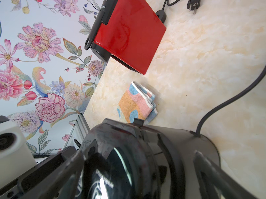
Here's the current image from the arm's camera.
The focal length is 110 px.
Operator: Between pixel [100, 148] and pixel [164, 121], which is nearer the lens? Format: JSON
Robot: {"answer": "pixel [100, 148]"}
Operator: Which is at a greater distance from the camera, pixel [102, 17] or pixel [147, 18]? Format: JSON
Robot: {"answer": "pixel [147, 18]"}
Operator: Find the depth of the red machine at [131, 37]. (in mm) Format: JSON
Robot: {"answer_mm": 339}
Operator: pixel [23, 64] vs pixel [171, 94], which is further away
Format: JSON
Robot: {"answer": "pixel [23, 64]"}
